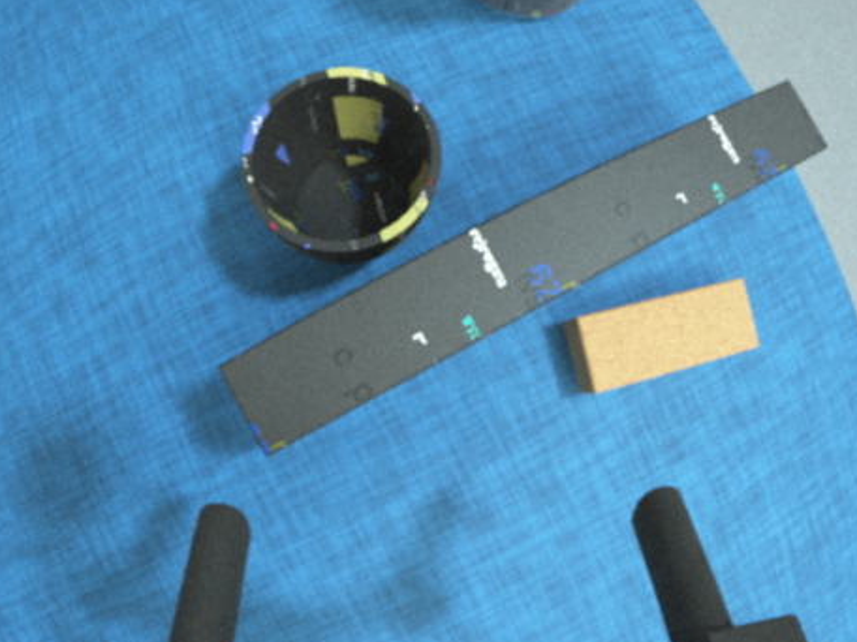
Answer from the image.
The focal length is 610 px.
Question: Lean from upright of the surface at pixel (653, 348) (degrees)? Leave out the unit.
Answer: 90

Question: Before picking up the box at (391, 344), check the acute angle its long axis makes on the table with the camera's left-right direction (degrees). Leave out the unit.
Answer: 29

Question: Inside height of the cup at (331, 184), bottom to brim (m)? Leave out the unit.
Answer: 0.049

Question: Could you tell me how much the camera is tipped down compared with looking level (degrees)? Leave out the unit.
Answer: 83

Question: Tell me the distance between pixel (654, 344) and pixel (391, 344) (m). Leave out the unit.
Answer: 0.112

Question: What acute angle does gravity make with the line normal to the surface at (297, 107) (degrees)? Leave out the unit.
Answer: 87

